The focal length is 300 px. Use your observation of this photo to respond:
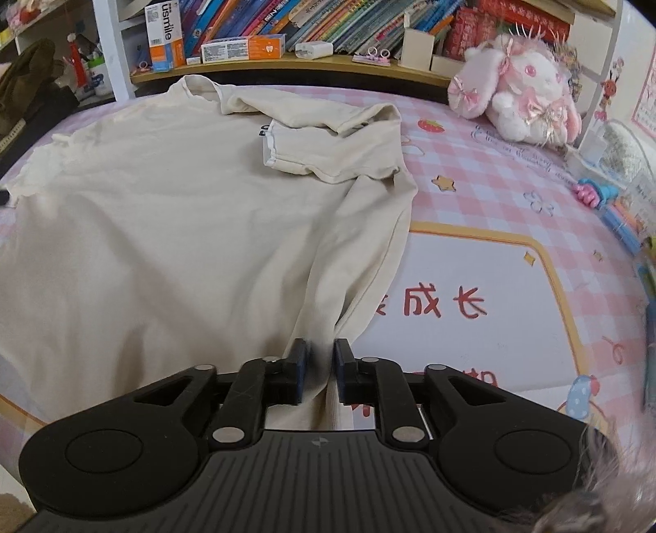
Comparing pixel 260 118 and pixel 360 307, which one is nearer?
pixel 360 307

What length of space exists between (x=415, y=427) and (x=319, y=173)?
0.805 ft

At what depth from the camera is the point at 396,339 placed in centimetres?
18.1

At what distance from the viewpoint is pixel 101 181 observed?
281 mm

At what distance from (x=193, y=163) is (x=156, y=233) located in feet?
0.332

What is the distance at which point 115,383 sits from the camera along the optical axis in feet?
0.516

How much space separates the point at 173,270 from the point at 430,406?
19.6cm

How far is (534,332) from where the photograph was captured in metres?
0.183

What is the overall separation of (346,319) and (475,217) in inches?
6.86

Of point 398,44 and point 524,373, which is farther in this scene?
point 398,44

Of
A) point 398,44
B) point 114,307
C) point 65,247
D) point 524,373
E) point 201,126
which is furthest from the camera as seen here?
point 398,44

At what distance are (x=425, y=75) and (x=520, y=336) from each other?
1.468ft

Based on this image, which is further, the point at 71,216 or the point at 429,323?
the point at 71,216

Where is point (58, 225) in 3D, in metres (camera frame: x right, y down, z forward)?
(-0.274, -0.053, 0.240)

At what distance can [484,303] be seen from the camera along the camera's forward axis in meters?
0.198

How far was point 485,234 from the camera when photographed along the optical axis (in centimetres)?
24.0

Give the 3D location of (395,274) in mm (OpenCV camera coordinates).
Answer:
(56, -1, 210)

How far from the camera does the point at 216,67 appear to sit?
43.4cm

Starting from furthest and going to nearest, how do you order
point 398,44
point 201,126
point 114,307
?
point 398,44 > point 201,126 > point 114,307

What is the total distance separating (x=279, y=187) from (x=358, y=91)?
27.7 cm

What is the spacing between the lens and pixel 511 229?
24.6 cm

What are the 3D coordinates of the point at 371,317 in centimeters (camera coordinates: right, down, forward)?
(3.2, 2.4, 17.4)

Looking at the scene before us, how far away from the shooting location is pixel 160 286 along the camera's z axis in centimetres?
20.3
